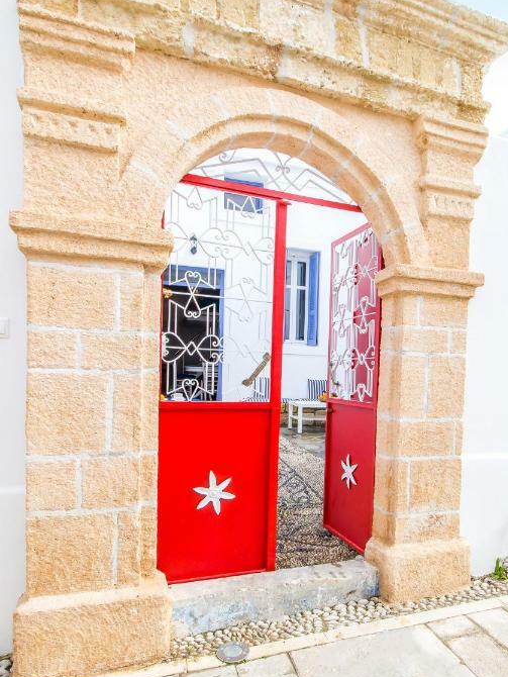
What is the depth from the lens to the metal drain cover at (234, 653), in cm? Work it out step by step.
Opposite edges: (216, 653), (249, 653)
True size parallel to the image plane: about 15.2 cm
Apparent size = 249 - 216 = 33 px
Focal length: about 470 px
Depth = focal length * true size / apparent size = 470 * 15.2 / 33 = 216.5 cm
